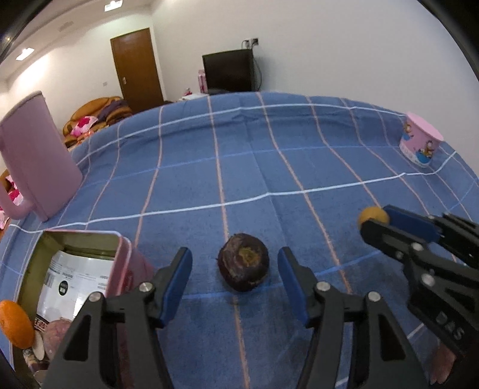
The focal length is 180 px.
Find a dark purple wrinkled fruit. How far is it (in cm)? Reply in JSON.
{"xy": [243, 258], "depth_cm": 11.8}
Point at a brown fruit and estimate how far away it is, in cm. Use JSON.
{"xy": [378, 214], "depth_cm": 10.4}
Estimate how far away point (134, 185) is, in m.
0.225
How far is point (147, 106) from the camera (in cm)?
333.5
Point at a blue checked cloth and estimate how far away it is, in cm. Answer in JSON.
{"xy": [281, 169], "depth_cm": 22.0}
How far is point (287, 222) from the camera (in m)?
0.164
